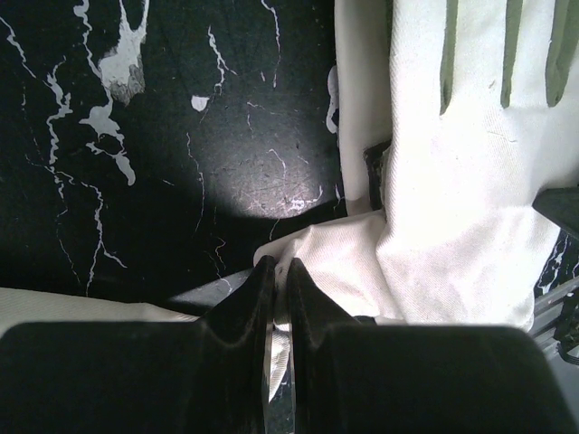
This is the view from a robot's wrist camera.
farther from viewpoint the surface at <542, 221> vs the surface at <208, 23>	the surface at <542, 221>
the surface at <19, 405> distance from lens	3.0 cm
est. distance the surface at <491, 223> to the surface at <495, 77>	7.5 cm
